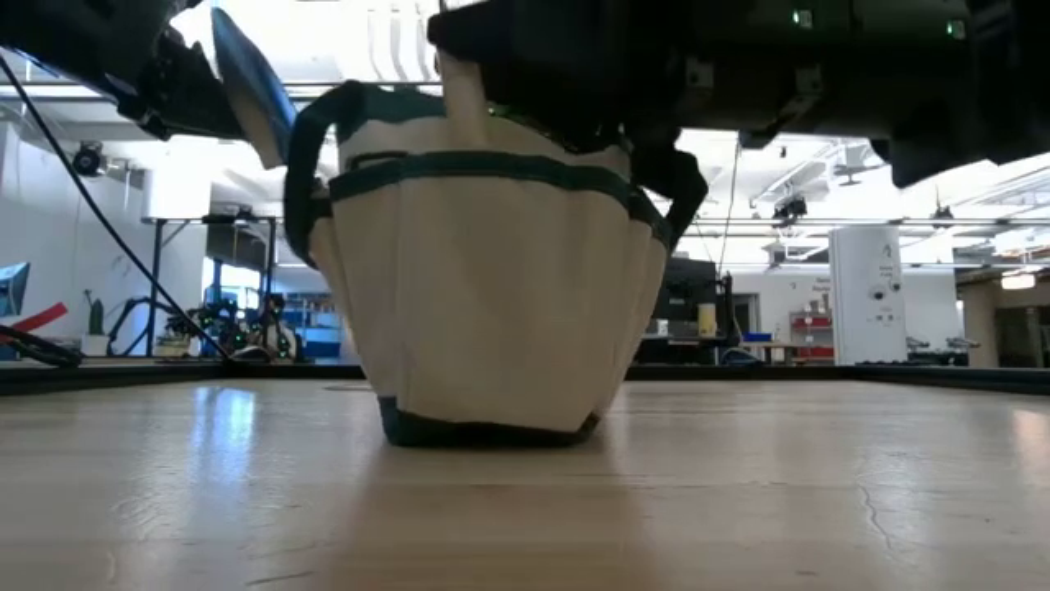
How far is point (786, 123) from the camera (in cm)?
21.8
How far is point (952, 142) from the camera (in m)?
0.204
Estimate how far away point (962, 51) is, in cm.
19.7
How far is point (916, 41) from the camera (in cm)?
19.6
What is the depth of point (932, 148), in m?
0.213
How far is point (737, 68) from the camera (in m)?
0.198
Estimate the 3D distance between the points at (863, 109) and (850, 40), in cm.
2.8
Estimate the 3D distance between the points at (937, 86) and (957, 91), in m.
0.009
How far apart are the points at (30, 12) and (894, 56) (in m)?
0.457
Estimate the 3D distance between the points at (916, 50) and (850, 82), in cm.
2.4
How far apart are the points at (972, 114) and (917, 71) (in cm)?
2.8
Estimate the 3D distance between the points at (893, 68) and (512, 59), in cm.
14.2
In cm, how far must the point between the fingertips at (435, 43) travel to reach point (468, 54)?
2.0
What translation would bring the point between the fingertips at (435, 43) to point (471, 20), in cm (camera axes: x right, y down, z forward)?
1.6, -0.3, -1.3
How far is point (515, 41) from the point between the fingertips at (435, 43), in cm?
4.0
